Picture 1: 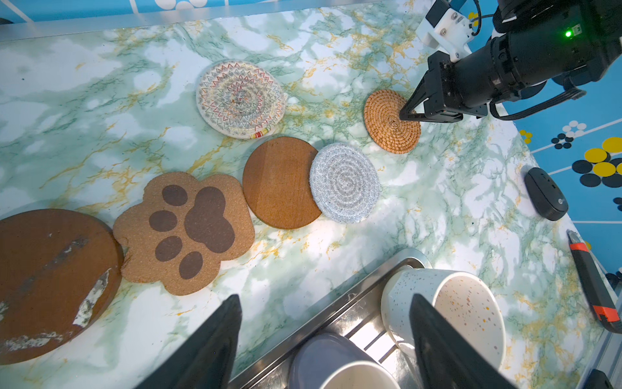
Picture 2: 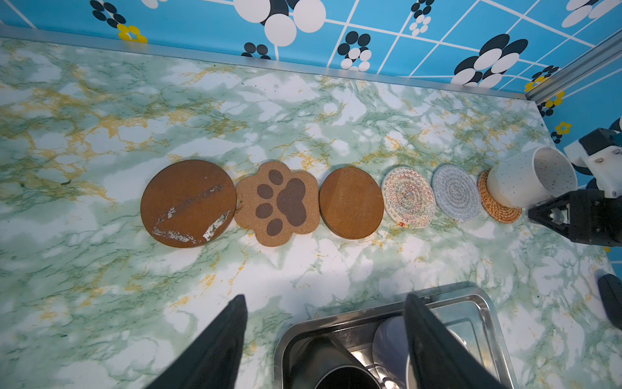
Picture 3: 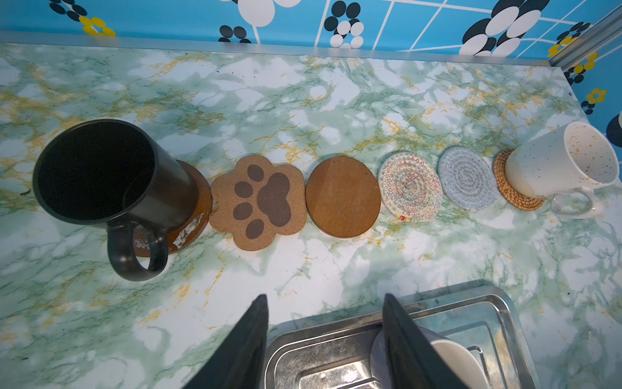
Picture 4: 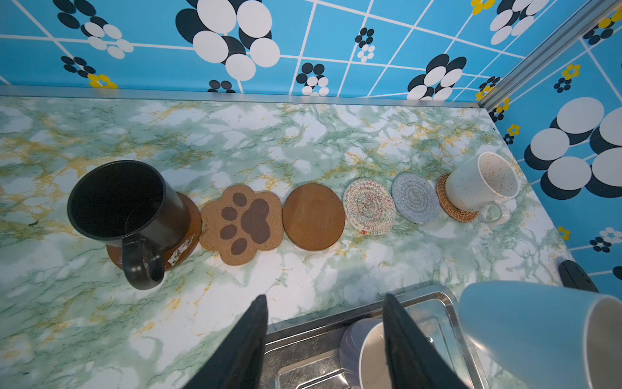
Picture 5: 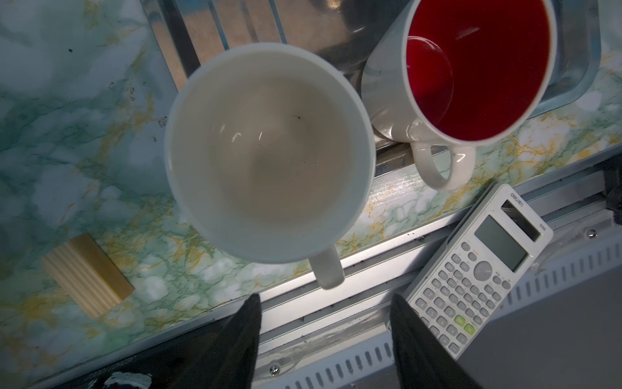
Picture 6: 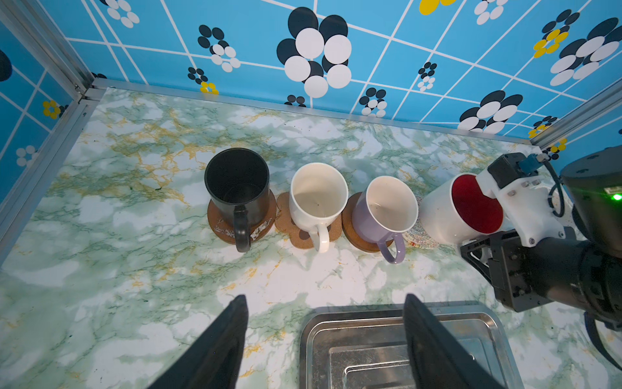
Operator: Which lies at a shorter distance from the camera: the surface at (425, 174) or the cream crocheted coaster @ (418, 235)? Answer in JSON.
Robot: {"value": "cream crocheted coaster @ (418, 235)"}
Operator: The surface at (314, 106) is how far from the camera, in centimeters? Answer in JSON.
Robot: {"value_cm": 54.8}
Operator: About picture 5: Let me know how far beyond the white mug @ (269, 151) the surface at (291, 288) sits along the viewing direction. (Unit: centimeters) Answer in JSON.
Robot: {"value_cm": 3.5}
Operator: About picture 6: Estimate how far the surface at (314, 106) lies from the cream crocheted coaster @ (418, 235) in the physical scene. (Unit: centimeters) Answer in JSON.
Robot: {"value_cm": 36.7}
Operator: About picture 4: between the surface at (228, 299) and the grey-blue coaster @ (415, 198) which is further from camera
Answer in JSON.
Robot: {"value": "grey-blue coaster @ (415, 198)"}
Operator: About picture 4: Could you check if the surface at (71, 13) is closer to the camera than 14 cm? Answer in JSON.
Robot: {"value": false}
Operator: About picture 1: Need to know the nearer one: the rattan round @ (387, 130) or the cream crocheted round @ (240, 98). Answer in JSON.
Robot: {"value": "cream crocheted round"}
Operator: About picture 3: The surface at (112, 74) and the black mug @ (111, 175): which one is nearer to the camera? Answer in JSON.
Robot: {"value": "black mug @ (111, 175)"}
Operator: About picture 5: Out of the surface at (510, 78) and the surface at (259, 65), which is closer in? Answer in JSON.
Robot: {"value": "surface at (259, 65)"}
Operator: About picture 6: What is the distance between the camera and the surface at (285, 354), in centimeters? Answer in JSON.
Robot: {"value_cm": 30.3}
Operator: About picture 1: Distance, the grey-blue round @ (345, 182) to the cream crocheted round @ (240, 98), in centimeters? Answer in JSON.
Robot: {"value_cm": 17.1}
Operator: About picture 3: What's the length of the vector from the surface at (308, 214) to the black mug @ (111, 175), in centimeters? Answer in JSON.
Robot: {"value_cm": 21.7}
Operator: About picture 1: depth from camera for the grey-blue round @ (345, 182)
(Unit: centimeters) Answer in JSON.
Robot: {"value_cm": 29.1}
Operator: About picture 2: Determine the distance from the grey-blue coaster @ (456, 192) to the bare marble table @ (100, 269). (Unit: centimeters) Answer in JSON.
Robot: {"value_cm": 54.1}
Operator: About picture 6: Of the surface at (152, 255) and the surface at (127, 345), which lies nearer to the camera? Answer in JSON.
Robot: {"value": "surface at (127, 345)"}
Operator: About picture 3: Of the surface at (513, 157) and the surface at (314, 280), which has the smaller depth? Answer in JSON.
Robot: {"value": "surface at (314, 280)"}
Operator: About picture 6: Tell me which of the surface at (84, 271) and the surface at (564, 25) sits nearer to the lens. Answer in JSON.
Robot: {"value": "surface at (84, 271)"}
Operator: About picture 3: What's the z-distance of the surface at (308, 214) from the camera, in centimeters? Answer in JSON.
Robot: {"value_cm": 29.8}
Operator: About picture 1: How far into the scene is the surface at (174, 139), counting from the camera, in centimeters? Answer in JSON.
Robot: {"value_cm": 24.9}
